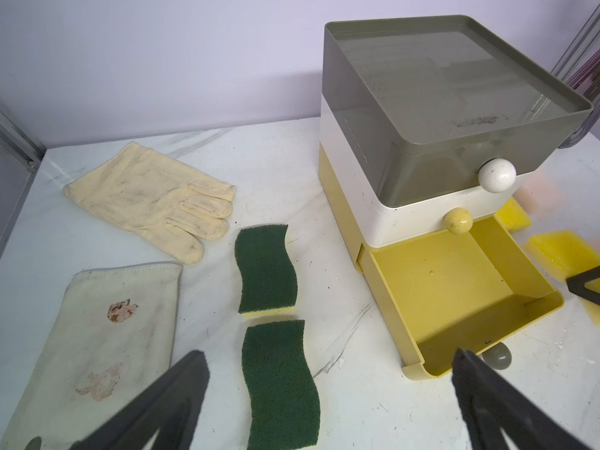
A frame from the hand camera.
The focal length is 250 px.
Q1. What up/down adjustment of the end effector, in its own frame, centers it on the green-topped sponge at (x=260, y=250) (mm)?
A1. 100 millimetres down

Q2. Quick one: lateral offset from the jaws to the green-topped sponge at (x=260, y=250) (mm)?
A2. 97 millimetres to the left

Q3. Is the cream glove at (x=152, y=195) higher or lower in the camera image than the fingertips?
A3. Higher

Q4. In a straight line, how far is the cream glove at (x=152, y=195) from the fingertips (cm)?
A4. Approximately 42.0 centimetres

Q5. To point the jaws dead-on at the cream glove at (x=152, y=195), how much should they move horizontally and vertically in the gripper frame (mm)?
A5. 280 millimetres to the left, 58 millimetres down

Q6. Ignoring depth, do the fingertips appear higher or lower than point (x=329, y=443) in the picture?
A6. Higher

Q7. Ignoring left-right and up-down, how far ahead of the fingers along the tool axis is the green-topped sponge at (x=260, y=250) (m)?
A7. Approximately 0.225 metres

